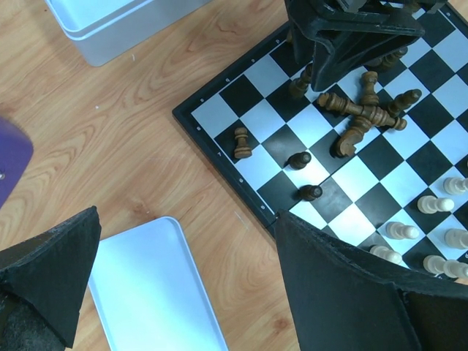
Find the left/right offset of the black-and-white checkered board at (374, 183) relative to the tips of the gripper.
Options: left by 17.2 centimeters | right by 17.2 centimeters
Answer: right by 17.2 centimeters
Along the approach vector, what's the offset from the TCP to the black-and-white checkered board at (374, 183)?
Options: 2.3 centimeters | 10.0 centimeters | 6.1 centimeters | 3.7 centimeters
Answer: 10.0 centimeters
